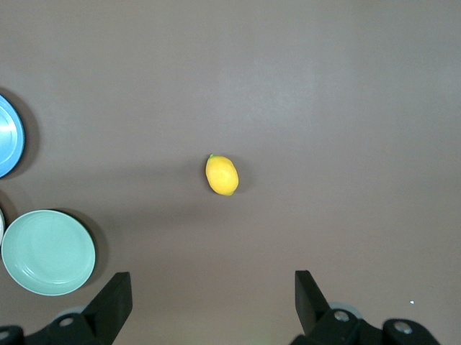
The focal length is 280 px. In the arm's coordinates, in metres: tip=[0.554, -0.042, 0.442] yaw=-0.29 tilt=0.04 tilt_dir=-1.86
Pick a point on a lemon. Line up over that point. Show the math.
Lemon: pixel (221, 172)
Where the gripper would land: (224, 173)
Offset right in the image ≈ -0.006 m
Offset up in the image ≈ 0.003 m
Image right, in the arm's axes = (cos(yaw), sin(yaw)) = (cos(-0.29), sin(-0.29)) = (0.958, -0.286)
Image up, in the arm's axes = (-sin(yaw), cos(yaw)) = (0.286, 0.958)
Move = offset right × image right + offset up × image up = -0.006 × (0.958, -0.286) + 0.003 × (0.286, 0.958) = (-0.005, 0.005) m
New position = tip + move = (0.554, -0.042) + (-0.005, 0.005) = (0.549, -0.037) m
Distance to move = √((-0.005)² + 0.005²) = 0.007 m
Lined up before the move (within 0.02 m)? 0.007 < 0.02, so yes
